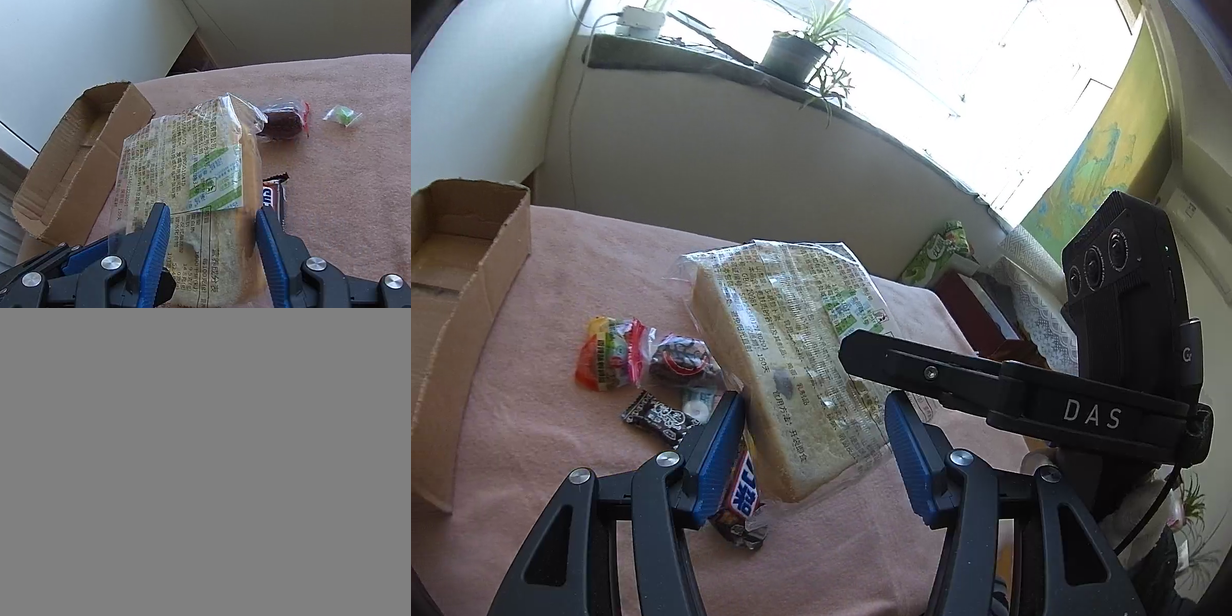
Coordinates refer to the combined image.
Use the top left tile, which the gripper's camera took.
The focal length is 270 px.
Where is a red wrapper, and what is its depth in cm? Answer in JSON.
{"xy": [282, 126], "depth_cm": 25.2}
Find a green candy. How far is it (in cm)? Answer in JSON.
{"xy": [341, 115], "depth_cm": 23.9}
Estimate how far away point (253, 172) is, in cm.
12.4
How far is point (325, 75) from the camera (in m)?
0.292
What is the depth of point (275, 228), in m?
0.099
